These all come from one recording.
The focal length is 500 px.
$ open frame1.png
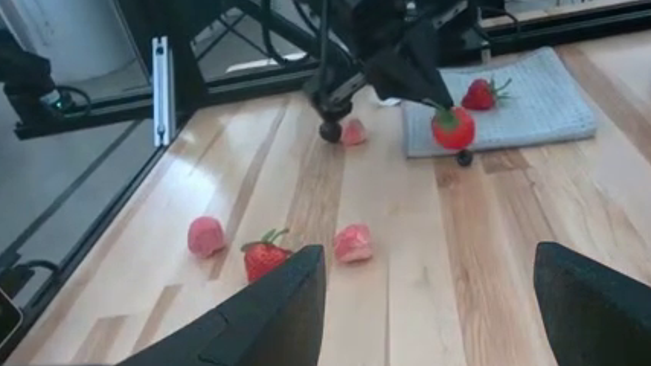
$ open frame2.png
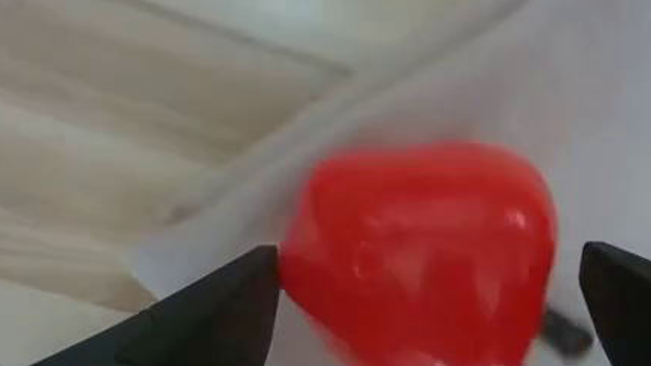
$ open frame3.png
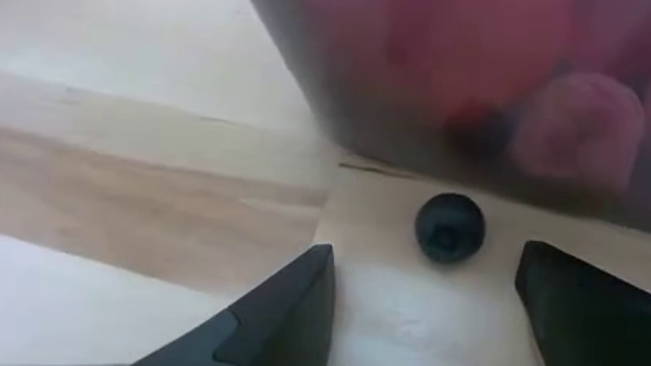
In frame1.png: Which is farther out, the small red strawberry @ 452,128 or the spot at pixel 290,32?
the spot at pixel 290,32
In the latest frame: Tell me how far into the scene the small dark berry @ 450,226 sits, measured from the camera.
103 mm
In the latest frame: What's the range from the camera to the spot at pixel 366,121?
98 mm
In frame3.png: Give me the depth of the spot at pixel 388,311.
104 mm
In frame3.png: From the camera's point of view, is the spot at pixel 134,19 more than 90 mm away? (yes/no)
yes
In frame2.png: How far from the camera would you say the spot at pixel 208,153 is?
135 mm
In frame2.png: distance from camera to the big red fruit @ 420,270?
95 mm
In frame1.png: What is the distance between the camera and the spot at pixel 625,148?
402 mm
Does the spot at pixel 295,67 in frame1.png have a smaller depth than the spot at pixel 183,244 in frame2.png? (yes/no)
no
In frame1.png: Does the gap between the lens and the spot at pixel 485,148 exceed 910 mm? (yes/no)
no
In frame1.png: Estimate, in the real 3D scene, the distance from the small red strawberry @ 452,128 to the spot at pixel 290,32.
327 mm
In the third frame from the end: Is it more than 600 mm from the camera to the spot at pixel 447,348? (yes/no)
no
